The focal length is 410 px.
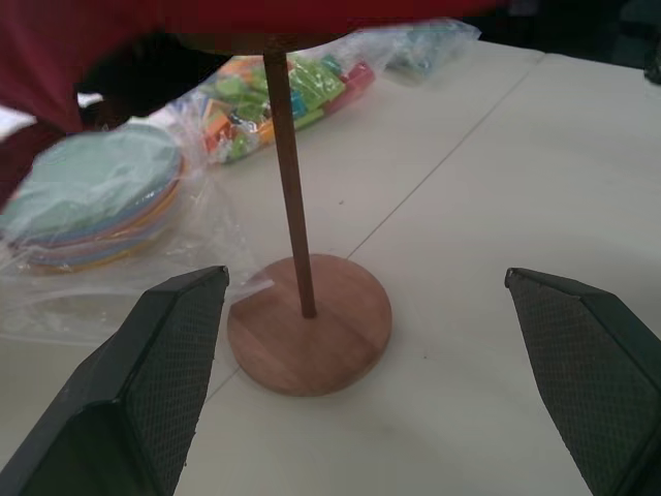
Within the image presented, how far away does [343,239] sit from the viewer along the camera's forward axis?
0.421 m

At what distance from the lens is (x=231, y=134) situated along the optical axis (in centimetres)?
52.2

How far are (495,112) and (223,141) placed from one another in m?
0.371

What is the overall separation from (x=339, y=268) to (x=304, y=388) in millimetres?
120

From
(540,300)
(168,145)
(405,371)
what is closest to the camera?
(540,300)

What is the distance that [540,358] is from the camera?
87 millimetres

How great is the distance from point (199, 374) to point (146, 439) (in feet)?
0.067

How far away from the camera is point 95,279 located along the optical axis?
14.27 inches

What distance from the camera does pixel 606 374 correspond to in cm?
6.5

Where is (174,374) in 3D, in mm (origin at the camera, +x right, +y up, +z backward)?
(-27, -21, -70)

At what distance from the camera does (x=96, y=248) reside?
37.7 cm

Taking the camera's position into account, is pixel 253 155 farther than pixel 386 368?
Yes

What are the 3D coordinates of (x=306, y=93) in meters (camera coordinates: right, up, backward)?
(-0.033, 0.214, -0.560)

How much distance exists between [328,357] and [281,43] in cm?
23.0

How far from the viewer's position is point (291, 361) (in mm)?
320

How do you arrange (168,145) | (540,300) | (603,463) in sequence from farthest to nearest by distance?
(168,145), (540,300), (603,463)

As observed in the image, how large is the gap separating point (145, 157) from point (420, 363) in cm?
33.8

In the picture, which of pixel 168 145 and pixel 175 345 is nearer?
pixel 175 345

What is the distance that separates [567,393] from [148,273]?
0.368 m

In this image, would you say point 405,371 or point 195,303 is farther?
point 405,371

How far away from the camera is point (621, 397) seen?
0.204 feet

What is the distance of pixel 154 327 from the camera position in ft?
0.219

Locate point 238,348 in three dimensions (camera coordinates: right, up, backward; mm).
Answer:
(-75, -81, -334)
